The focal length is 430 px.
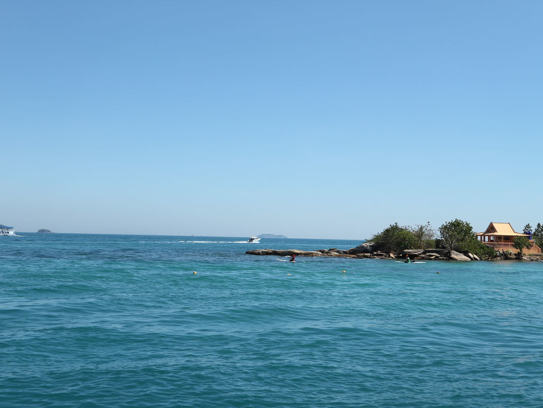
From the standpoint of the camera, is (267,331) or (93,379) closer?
(93,379)

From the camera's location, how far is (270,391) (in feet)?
43.1

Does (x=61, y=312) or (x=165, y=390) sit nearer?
(x=165, y=390)

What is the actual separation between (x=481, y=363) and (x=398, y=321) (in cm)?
786

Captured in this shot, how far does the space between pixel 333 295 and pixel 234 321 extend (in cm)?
1302

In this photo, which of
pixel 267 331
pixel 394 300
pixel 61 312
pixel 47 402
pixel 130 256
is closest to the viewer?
pixel 47 402

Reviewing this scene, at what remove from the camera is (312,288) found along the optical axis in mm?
38653

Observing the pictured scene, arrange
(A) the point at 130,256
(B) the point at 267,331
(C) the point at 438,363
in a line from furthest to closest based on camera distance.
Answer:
(A) the point at 130,256
(B) the point at 267,331
(C) the point at 438,363

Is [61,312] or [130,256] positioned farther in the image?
[130,256]

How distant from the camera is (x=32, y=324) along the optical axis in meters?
21.4

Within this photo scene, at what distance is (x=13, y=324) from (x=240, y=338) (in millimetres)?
11469

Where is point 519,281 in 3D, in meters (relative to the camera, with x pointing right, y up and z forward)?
(28.48, -8.84, 48.35)

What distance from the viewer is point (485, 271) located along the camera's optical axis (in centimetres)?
6057

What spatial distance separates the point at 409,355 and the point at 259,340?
253 inches

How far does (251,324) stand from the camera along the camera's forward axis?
22522mm

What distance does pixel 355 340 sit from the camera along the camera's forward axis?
63.1 ft

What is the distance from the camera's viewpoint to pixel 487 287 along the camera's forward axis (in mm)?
41105

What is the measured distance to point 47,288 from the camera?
33.6 meters

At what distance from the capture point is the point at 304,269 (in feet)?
195

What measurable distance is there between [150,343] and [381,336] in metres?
10.5

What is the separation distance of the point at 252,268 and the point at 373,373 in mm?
44492

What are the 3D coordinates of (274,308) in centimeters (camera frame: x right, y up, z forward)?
(19, -663, 2727)

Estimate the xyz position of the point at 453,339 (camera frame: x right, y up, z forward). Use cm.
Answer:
(849, -631, 1975)
